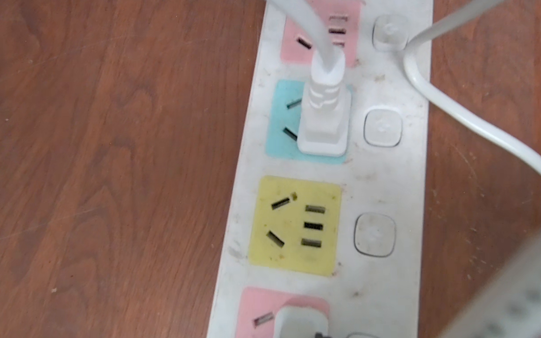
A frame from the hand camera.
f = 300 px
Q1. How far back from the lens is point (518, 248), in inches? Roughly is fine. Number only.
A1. 5

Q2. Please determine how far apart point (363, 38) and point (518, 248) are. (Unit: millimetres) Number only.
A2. 115

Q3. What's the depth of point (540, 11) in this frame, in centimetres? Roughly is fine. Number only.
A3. 15

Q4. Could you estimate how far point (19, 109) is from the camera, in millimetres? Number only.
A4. 195

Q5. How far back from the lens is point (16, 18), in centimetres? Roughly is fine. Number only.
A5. 22

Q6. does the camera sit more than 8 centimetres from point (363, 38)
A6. yes

